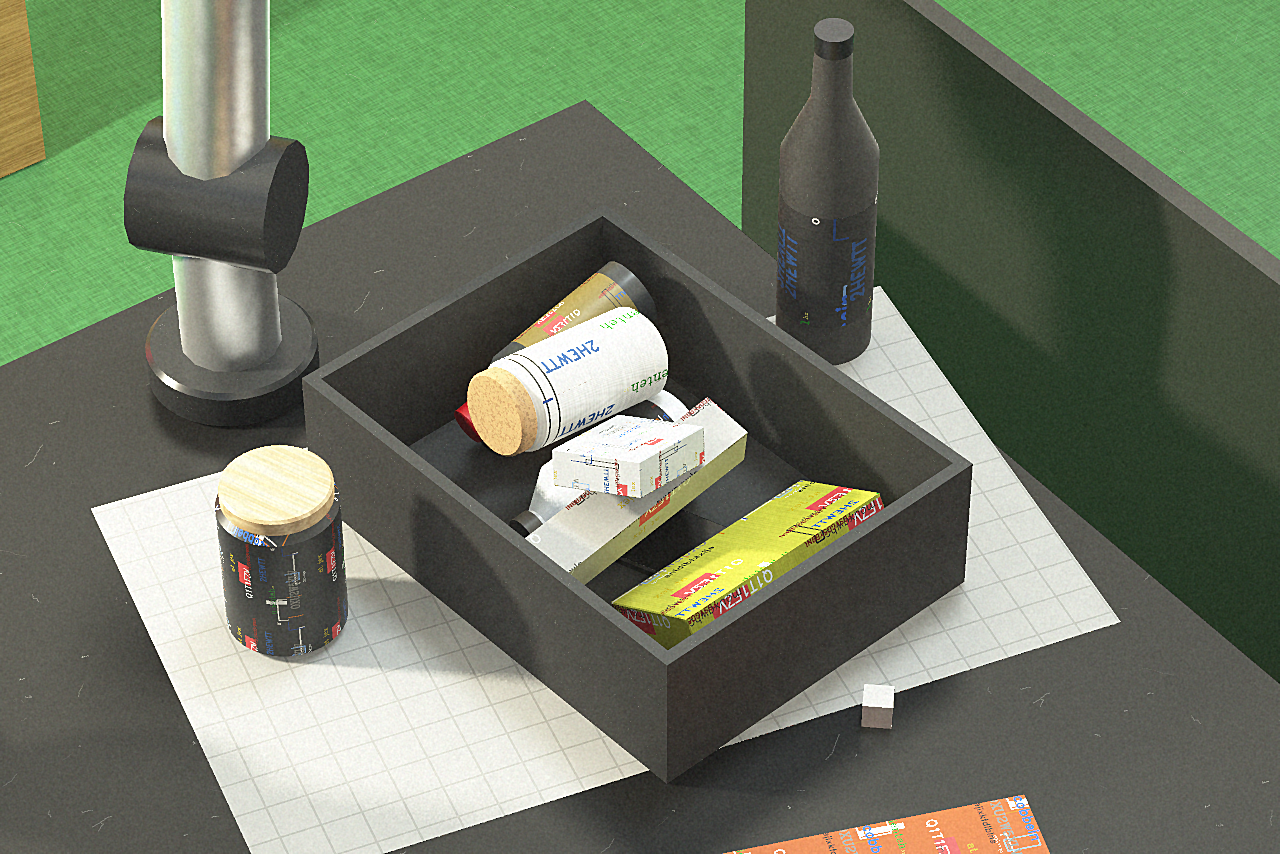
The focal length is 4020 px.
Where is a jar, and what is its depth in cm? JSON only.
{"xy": [568, 382], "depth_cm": 292.6}
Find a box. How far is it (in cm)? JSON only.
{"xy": [744, 559], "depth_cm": 290.9}
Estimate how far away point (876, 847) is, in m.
2.766
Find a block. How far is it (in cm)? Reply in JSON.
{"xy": [877, 706], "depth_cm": 286.7}
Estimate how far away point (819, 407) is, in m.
3.009
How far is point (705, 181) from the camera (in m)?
4.351
